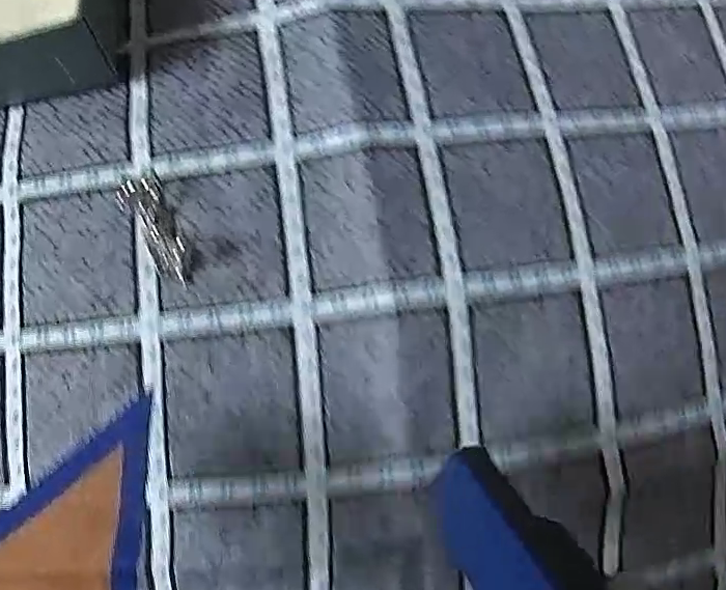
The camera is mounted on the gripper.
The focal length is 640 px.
(1) How far would I have to move to get from pixel column 652, row 343 to pixel column 614, row 518 in a straight line (cm)? Format: JSON
Solution: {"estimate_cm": 5}
(2) Is pixel column 652, row 343 at a shallower depth than pixel column 469, row 461? Format: JSON
Solution: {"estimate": false}
(3) Estimate the true distance between pixel column 469, row 461 and pixel column 131, row 159. [cm] Format: JSON
Solution: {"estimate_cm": 12}
(4) Compute the depth of pixel column 99, row 492 in camera coordinates. [cm] Format: JSON
Solution: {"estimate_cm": 15}
